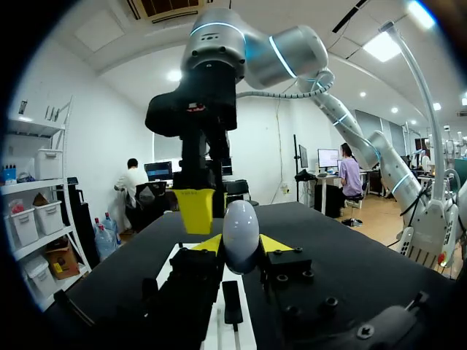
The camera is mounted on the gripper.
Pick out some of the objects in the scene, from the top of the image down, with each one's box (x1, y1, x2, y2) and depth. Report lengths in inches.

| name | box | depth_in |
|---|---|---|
| computer monitor | [299, 145, 309, 168] | 90.0 |
| computer monitor | [318, 149, 339, 168] | 101.2 |
| computer monitor | [144, 161, 173, 181] | 104.0 |
| white desk | [316, 171, 367, 215] | 93.9 |
| black office chair | [223, 179, 259, 206] | 67.3 |
| black office chair | [341, 182, 368, 227] | 65.4 |

